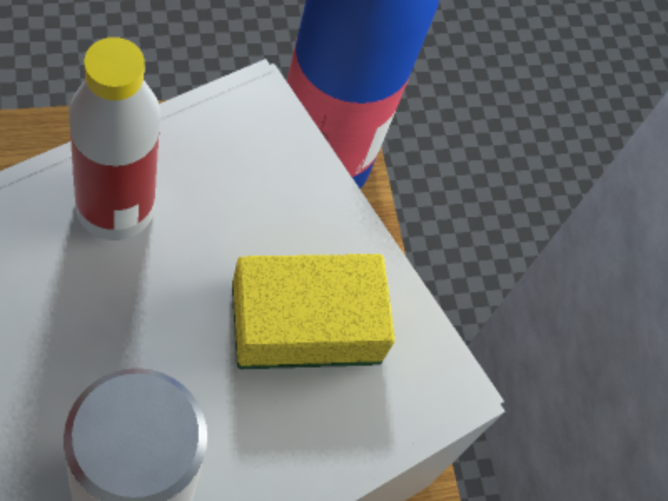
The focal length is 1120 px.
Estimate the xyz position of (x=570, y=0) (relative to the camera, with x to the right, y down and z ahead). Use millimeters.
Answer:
(451, -477, 2136)

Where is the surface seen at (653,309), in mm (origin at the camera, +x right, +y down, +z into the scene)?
(336, 62, 1197)

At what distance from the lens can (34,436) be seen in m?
0.63

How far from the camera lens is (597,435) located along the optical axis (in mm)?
1358

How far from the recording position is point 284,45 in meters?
1.98

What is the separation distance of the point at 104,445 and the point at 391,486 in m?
0.24

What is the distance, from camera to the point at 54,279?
0.67 m

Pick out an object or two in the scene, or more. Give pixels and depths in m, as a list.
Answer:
- bottle [364, 30]: 0.728 m
- sponge [311, 311]: 0.647 m
- can [134, 460]: 0.509 m

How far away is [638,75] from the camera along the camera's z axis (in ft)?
6.84

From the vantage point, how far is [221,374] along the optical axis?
26.04 inches

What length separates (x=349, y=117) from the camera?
0.82 m

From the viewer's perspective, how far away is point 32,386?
63.9cm
